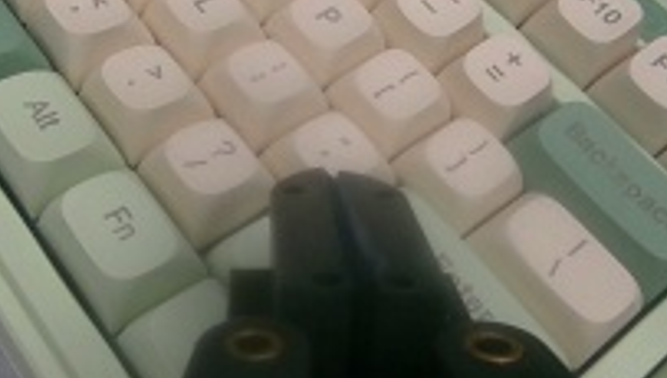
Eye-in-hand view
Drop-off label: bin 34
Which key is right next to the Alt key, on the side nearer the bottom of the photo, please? The Fn key is right next to the Alt key.
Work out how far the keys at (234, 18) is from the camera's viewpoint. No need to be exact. Roughly 5in.
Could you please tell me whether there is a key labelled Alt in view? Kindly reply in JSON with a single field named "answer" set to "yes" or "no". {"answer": "yes"}
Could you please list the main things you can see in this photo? a keyboard and a black gripper
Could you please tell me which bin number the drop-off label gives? The drop-off label gives bin 34.
